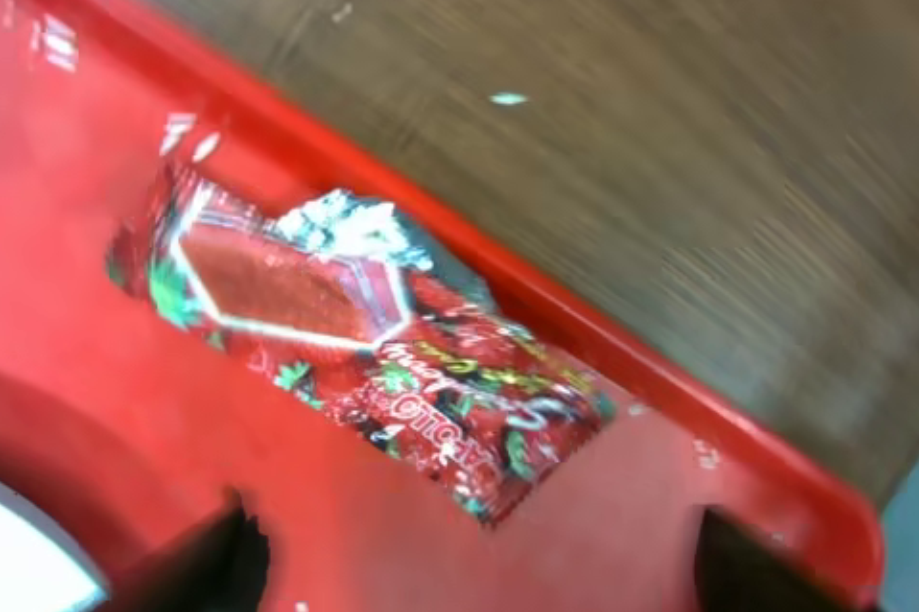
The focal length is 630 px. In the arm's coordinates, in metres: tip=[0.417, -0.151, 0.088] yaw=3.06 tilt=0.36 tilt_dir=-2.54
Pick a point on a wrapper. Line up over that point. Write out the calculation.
Wrapper: at (455, 417)
Going straight down, the gripper lands at: (396, 379)
Offset right in the picture ≈ 0.015 m
Offset up in the picture ≈ -0.011 m
Picture right, in the arm's axes = (cos(yaw), sin(yaw)) = (cos(3.06), sin(3.06)) = (-0.997, 0.082)
Picture up, in the arm's axes = (-sin(yaw), cos(yaw)) = (-0.082, -0.997)
Move = offset right × picture right + offset up × picture up = 0.015 × (-0.997, 0.082) + (-0.011) × (-0.082, -0.997) = (-0.014, 0.012) m
Target = tip + move = (0.417, -0.151) + (-0.014, 0.012) = (0.403, -0.139) m
Length of the move = √((-0.014)² + 0.012²) = 0.018 m
Lined up to begin with (within 0.02 m)? 0.018 < 0.02, so yes
